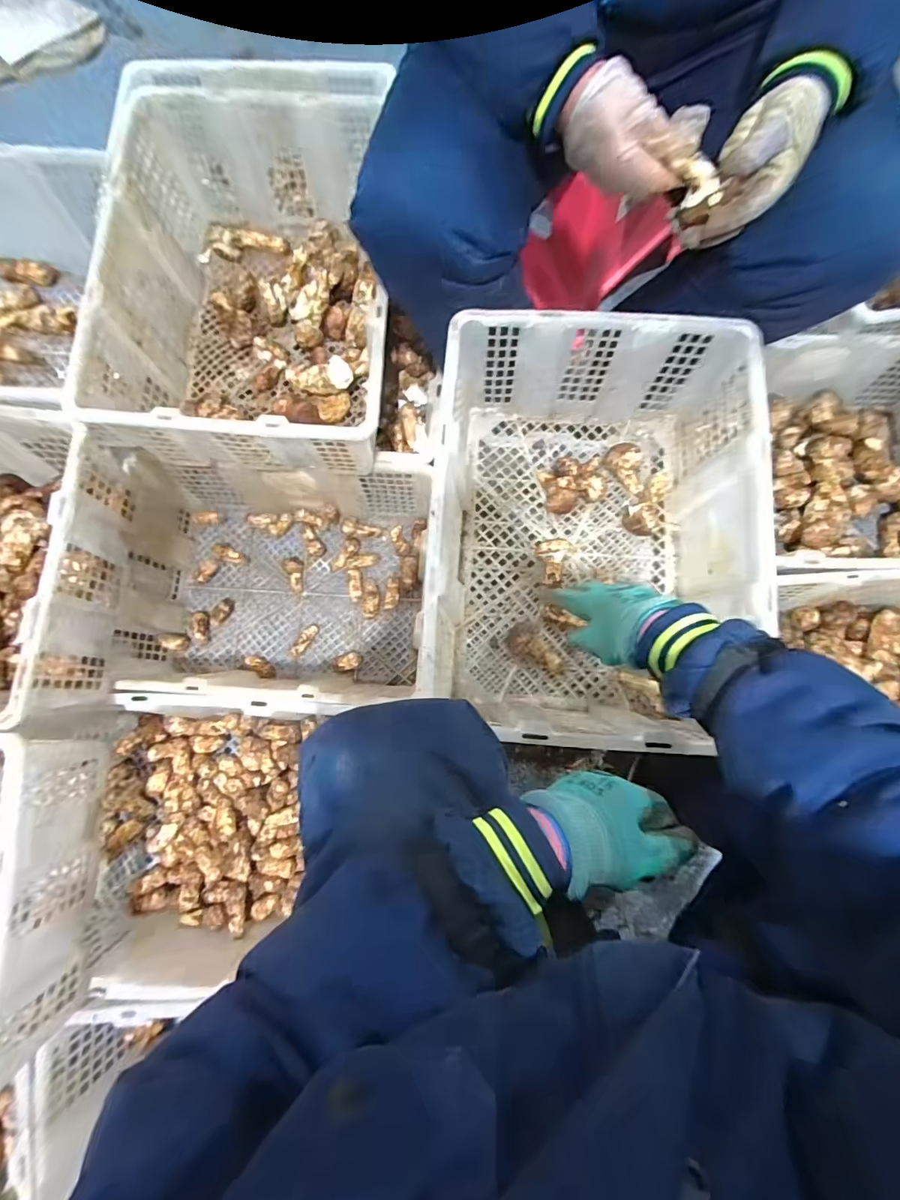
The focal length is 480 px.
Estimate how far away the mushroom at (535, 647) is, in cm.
63.2
